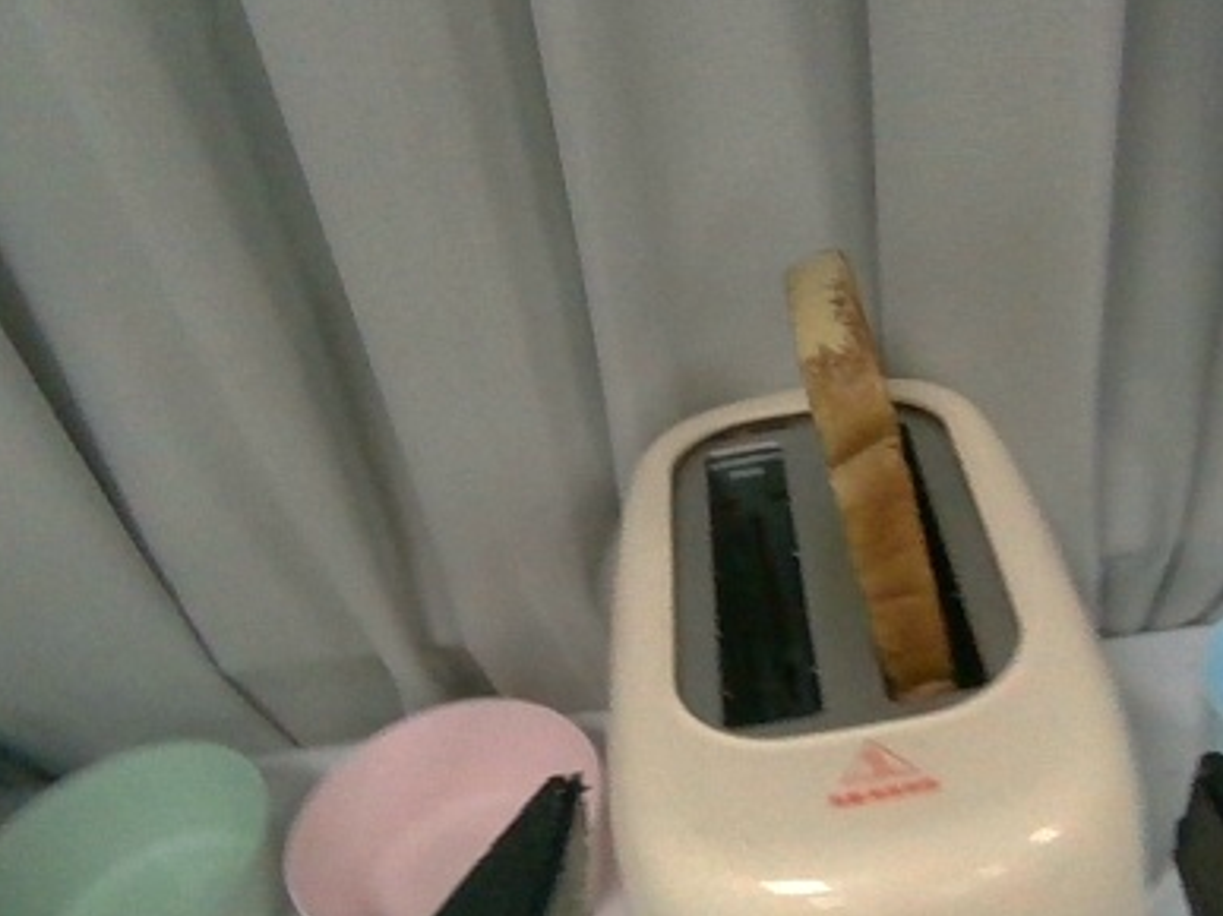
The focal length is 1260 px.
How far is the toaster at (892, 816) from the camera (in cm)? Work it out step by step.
Physical span ≈ 12.1 cm
Edges: (614, 840), (1140, 795)
Apparent span = √((1140 − 614)² + (840 − 795)²) = 528 px
Distance from the camera = focal length × physical span / apparent span = 1260 × 12.1 / 528 = 28.9 cm
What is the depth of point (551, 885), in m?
0.086
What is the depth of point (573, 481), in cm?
43.9
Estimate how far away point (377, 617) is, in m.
0.480
